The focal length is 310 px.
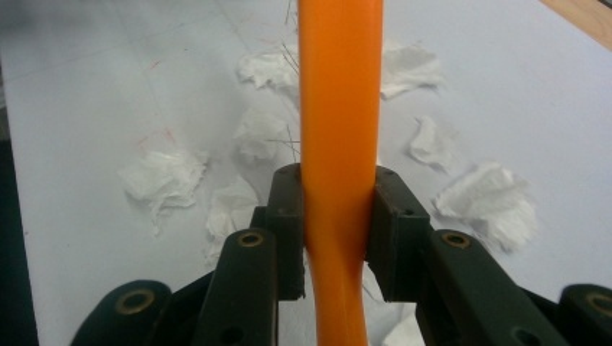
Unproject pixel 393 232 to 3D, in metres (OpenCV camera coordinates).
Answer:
(0.021, 0.015, 0.075)

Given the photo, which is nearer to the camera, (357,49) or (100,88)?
(357,49)

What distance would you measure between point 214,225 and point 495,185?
0.198 metres

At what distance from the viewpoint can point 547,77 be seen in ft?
0.907

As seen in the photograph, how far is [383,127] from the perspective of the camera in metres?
0.247

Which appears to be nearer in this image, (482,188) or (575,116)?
(482,188)

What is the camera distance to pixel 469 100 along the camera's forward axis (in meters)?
0.262

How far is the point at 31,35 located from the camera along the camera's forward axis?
0.942 feet

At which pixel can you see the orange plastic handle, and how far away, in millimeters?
(339, 130), 84 millimeters

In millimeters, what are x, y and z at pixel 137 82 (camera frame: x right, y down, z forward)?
(-142, -76, 265)

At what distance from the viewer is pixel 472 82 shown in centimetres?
27.1

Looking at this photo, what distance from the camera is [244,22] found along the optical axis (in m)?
0.304

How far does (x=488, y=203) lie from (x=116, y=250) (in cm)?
24.9

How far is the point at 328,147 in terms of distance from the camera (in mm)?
85

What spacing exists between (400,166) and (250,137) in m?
0.114

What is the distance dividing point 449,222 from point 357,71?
0.166m

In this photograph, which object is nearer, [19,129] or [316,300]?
[316,300]

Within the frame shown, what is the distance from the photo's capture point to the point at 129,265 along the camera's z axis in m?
0.194
